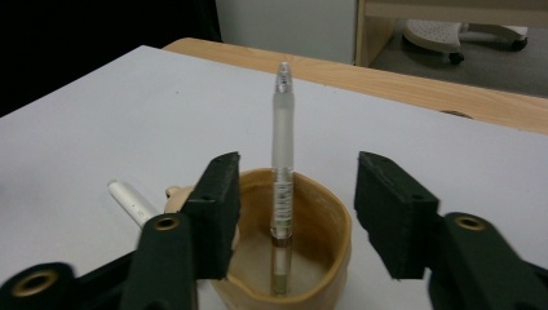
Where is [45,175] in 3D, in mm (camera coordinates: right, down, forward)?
(-253, 23, 309)

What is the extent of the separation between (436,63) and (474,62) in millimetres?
182

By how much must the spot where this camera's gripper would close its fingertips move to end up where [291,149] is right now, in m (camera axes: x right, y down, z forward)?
(0.001, -0.010, 0.041)

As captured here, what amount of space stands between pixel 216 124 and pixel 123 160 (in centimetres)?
10.9

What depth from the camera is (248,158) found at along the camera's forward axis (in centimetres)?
28.2

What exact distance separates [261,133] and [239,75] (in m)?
0.14

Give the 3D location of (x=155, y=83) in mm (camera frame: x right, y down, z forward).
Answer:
(-181, -110, 430)

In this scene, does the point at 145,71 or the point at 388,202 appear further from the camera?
the point at 145,71

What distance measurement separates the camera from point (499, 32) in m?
1.53

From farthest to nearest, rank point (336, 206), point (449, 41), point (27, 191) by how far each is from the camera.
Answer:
point (449, 41)
point (27, 191)
point (336, 206)

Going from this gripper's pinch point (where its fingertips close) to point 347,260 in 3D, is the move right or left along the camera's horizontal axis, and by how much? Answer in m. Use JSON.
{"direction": "right", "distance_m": 0.023}

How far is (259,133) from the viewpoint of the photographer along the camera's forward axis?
308 millimetres

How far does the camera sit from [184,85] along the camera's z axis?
412 millimetres

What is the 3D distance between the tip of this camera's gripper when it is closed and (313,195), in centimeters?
4.2

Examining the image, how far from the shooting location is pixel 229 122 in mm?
331

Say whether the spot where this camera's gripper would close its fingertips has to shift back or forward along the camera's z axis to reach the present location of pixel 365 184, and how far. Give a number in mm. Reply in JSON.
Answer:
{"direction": "back", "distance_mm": 18}

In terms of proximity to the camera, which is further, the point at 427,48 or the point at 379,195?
the point at 427,48

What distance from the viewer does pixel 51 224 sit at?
0.838ft

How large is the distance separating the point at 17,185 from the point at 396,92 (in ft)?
1.49

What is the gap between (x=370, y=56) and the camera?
1.53 meters

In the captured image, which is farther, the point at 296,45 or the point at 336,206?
the point at 296,45

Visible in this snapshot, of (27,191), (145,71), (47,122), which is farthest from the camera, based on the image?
(145,71)

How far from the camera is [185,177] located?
0.27 meters

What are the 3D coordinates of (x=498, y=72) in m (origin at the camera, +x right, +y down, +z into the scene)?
(1.092, -0.398, 1.354)

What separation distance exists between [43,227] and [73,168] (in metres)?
0.08

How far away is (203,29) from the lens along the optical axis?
138.8 cm

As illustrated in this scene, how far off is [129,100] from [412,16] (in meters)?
1.25
